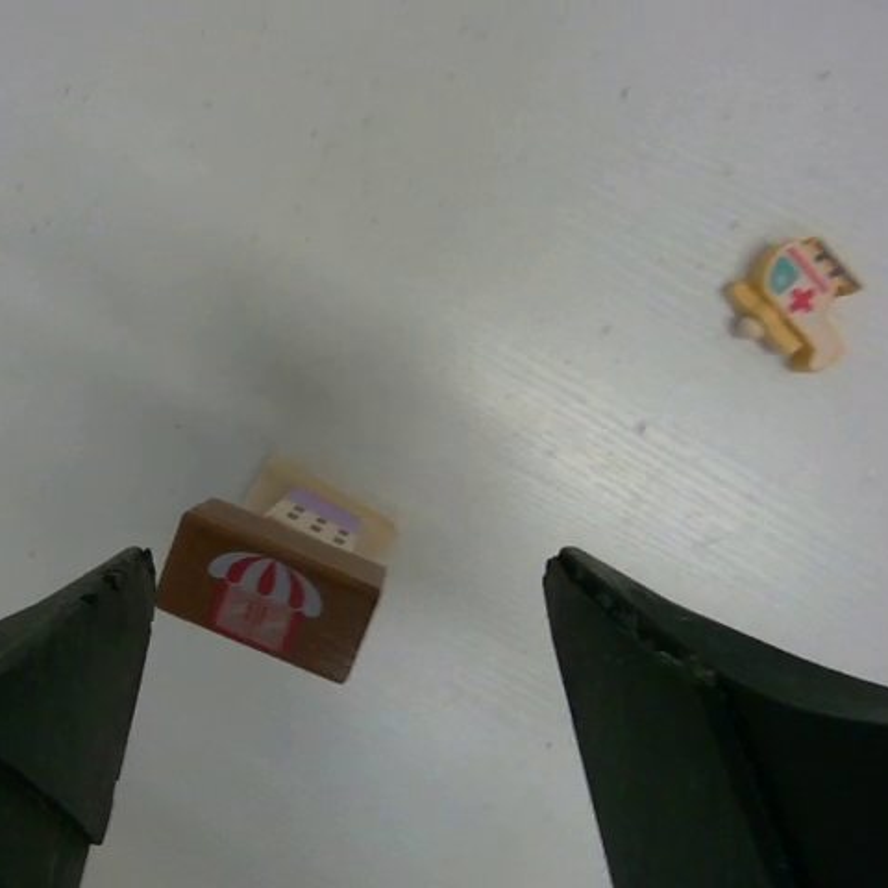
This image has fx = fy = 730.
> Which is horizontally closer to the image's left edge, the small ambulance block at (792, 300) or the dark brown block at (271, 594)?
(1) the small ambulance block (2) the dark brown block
(2)
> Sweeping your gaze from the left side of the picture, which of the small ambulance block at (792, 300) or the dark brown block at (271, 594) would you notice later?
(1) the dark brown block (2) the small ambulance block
(2)
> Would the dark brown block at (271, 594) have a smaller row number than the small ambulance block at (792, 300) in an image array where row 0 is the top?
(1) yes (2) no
(2)
